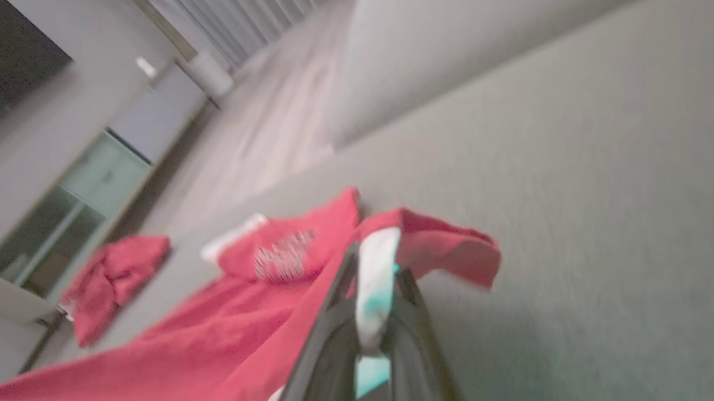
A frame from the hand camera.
> How far away does the red garment near (121, 267) sit from the point where this was shot in millimeters? Number only.
559
> What is the longest dimension of the red garment near (121, 267) in millimeters? Number only.
168
